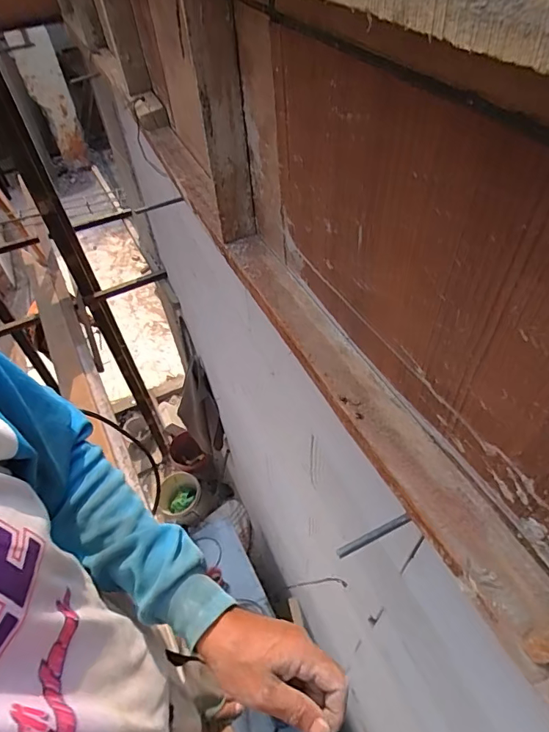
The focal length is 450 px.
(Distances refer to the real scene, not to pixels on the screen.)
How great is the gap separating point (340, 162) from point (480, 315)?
188mm

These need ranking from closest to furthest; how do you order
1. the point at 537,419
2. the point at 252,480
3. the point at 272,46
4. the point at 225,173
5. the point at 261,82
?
the point at 537,419 → the point at 272,46 → the point at 261,82 → the point at 225,173 → the point at 252,480

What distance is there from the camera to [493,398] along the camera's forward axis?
1.108ft

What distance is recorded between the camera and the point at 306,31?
1.200 feet

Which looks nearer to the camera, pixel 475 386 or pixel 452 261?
pixel 452 261

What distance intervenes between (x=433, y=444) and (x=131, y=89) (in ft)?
3.413

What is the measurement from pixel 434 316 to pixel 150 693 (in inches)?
15.23

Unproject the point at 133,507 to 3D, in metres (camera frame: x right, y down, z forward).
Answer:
(-0.134, 0.134, 0.432)

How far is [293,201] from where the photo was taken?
51.1cm

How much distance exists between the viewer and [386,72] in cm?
29.5

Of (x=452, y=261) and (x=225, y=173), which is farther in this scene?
(x=225, y=173)

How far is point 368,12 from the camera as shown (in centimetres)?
21.7

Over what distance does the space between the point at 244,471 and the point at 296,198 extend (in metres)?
2.311

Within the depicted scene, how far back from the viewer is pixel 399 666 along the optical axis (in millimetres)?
933

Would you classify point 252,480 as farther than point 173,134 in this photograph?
Yes

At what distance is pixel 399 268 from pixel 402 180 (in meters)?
0.072

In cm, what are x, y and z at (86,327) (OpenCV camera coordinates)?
(-101.1, -21.0, 240.3)

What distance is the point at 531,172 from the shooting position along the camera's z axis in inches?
9.23

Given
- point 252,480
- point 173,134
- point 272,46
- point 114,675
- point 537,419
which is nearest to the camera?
point 537,419

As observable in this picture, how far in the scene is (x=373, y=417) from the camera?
46.3 cm

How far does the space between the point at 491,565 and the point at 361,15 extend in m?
0.396

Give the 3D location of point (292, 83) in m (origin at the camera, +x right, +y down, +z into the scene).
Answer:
(0.017, -0.266, 0.415)

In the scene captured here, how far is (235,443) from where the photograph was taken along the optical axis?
2.553m
